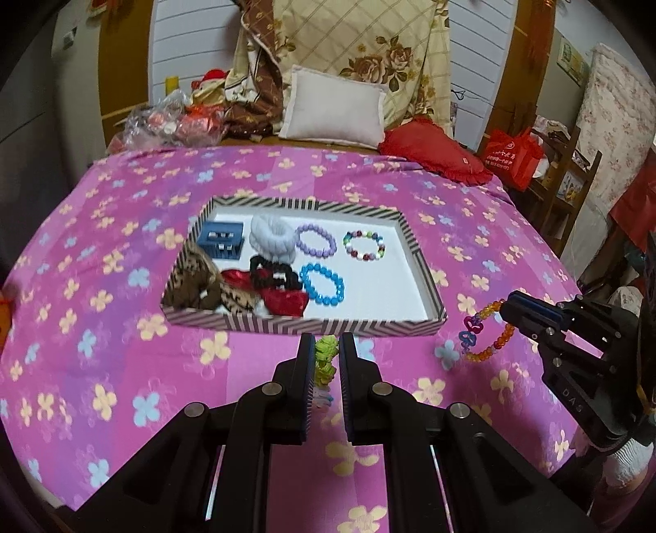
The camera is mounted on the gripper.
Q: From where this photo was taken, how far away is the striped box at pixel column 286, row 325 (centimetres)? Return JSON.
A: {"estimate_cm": 25.4}
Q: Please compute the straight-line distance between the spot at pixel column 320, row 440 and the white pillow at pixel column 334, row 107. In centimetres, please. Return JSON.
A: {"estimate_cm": 101.1}
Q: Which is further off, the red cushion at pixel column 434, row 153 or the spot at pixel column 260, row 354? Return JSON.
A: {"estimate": "red cushion at pixel column 434, row 153"}
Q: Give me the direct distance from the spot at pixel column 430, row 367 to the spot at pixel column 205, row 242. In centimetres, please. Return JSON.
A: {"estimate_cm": 32.9}
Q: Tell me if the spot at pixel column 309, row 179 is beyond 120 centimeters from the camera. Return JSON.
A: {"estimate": false}
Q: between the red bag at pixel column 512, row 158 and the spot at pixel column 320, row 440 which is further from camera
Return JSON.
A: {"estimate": "red bag at pixel column 512, row 158"}
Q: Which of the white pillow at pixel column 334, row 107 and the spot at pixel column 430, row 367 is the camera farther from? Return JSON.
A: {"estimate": "white pillow at pixel column 334, row 107"}
